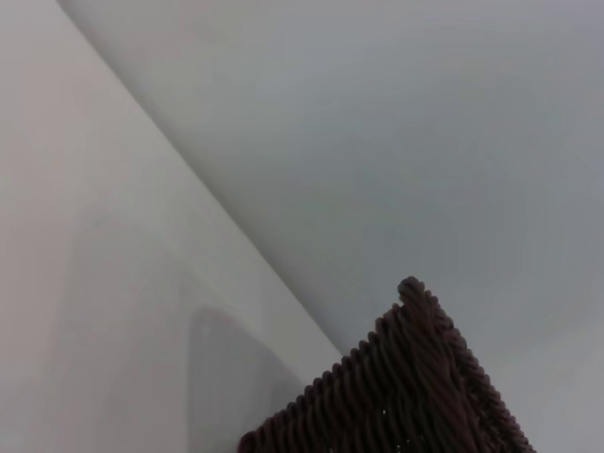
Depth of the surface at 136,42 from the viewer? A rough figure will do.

around 34 centimetres

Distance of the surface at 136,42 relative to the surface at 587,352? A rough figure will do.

around 44 centimetres

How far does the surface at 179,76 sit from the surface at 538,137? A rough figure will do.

around 24 centimetres

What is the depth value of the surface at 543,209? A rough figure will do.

around 42 centimetres

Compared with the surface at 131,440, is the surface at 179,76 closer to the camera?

no

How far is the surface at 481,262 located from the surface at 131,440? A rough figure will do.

around 32 centimetres

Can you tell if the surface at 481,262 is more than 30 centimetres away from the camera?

yes

